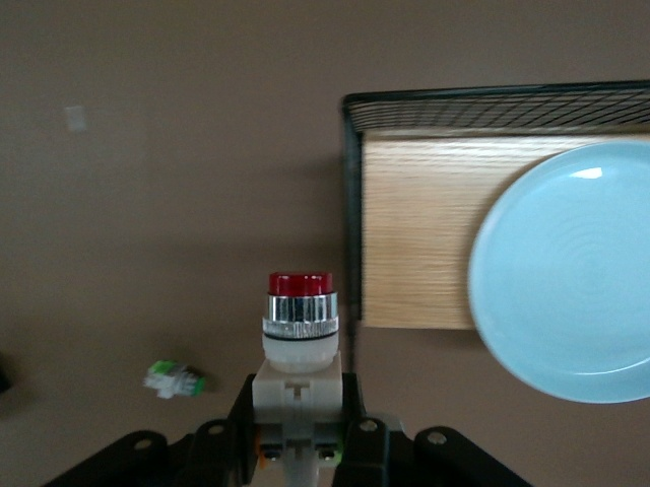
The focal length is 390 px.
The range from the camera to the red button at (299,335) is 14.2 centimetres.
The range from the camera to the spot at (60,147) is 48.8 centimetres.
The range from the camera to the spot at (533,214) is 28.2 centimetres.
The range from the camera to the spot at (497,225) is 28.3 centimetres.
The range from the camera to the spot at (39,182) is 49.8 centimetres.
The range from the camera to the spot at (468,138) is 28.0 centimetres.
